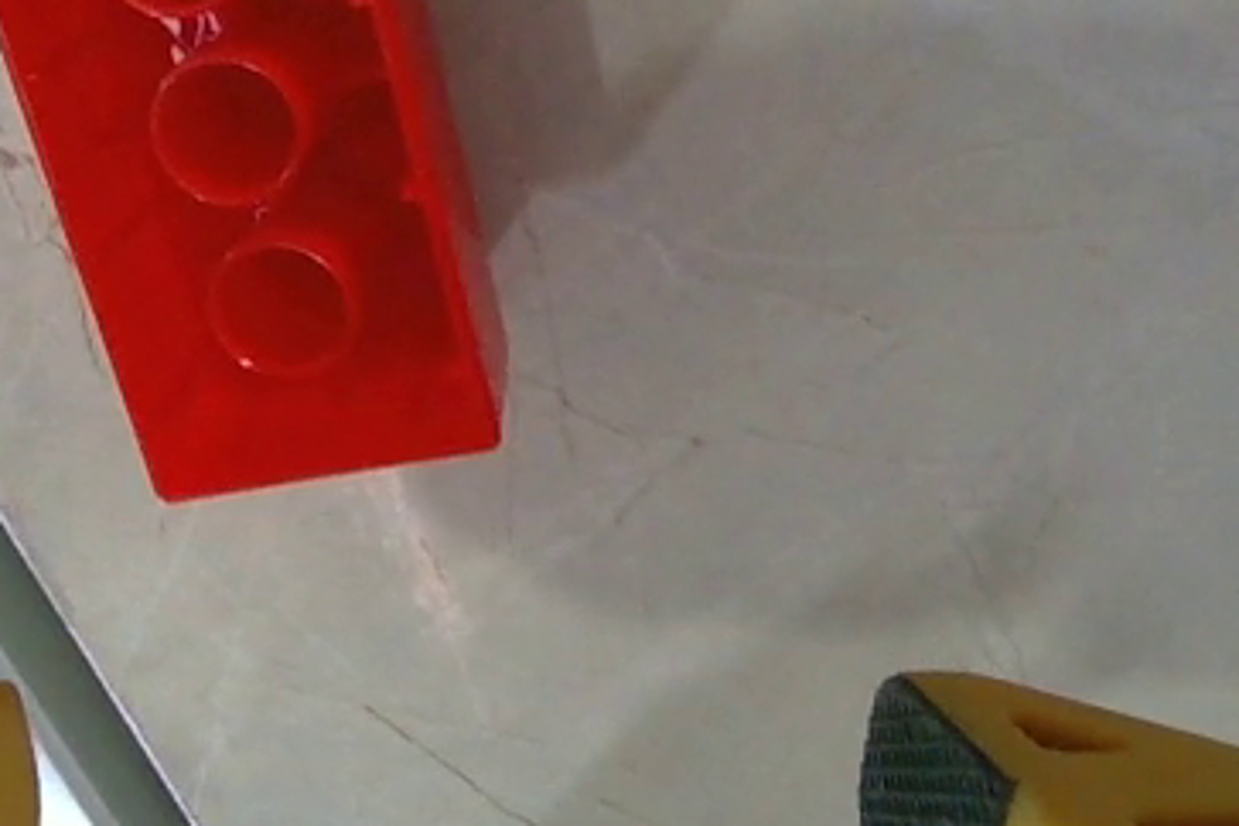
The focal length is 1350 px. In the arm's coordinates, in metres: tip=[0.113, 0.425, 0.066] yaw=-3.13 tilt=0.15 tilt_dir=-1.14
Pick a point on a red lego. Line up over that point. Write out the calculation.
Red lego: at (226, 90)
Where the gripper would land: (478, 428)
Gap right in the image ≈ -0.021 m
Gap up in the image ≈ 0.039 m
Image right, in the arm's axes = (cos(yaw), sin(yaw)) = (cos(-3.13), sin(-3.13)) = (-1.000, -0.012)
Image up, in the arm's axes = (-sin(yaw), cos(yaw)) = (0.012, -1.000)
Move = gap right · image right + gap up · image up = -0.021 · (-1.000, -0.012) + 0.039 · (0.012, -1.000) = (0.021, -0.039) m
New position = tip + move = (0.113, 0.425) + (0.021, -0.039) = (0.134, 0.386) m
Distance to move = √(0.021² + (-0.039)²) = 0.044 m
Lined up before the move (within 0.02 m)? 0.044 ≥ 0.02, so no
